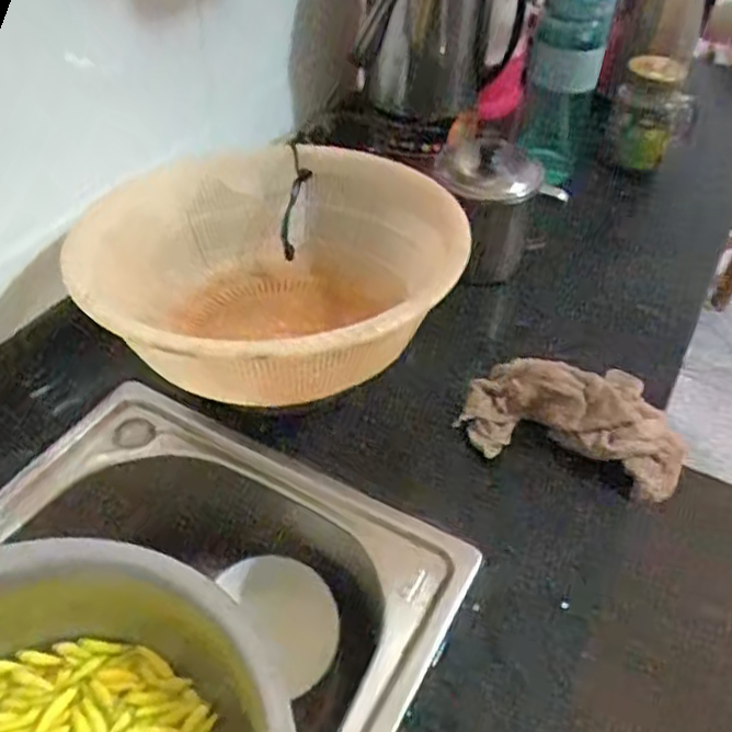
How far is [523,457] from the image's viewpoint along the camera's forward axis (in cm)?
62.4

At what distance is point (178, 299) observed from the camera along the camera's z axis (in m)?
0.651

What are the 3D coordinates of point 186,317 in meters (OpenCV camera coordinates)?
(-0.157, -0.043, 0.642)

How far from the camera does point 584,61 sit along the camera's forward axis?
0.796 meters

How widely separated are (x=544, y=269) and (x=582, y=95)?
19.8 cm

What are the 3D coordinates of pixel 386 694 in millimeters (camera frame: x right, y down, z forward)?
(14, 229, 510)

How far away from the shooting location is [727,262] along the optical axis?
1.582 m

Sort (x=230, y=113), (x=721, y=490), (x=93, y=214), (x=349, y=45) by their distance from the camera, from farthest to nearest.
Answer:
(x=721, y=490) → (x=230, y=113) → (x=349, y=45) → (x=93, y=214)

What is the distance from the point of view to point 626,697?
118.3 cm

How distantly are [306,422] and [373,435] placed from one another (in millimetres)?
61

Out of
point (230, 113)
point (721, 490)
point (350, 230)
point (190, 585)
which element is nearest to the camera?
point (190, 585)

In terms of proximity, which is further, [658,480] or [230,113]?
[230,113]

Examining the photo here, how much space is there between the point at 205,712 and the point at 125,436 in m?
0.235

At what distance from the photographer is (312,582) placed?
2.006 ft

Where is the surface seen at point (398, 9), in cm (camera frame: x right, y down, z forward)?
(3.6, -39.7, 81.4)

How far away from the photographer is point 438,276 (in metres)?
0.574

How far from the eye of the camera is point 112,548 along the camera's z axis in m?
0.528

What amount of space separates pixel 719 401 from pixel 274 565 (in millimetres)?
1308

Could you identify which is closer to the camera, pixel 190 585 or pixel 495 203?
pixel 190 585

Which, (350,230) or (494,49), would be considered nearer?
(350,230)

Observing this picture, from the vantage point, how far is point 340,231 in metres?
0.684

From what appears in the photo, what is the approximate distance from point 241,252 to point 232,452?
0.191 meters

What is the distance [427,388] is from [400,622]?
0.200 m
